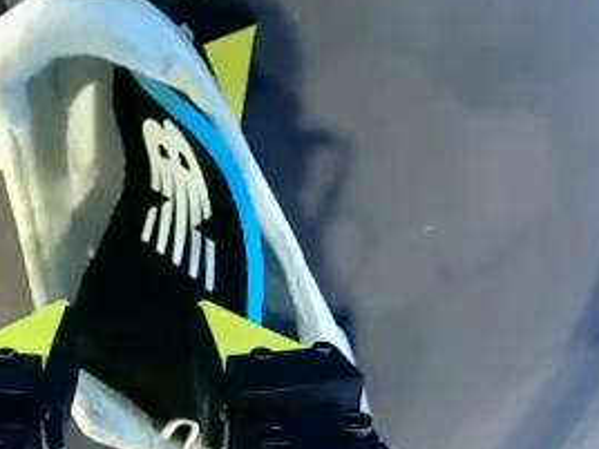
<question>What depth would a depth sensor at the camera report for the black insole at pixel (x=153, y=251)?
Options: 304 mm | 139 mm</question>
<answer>139 mm</answer>
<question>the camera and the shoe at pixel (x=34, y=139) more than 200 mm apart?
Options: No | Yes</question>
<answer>No</answer>
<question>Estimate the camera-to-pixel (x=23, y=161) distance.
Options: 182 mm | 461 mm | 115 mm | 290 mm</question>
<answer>115 mm</answer>
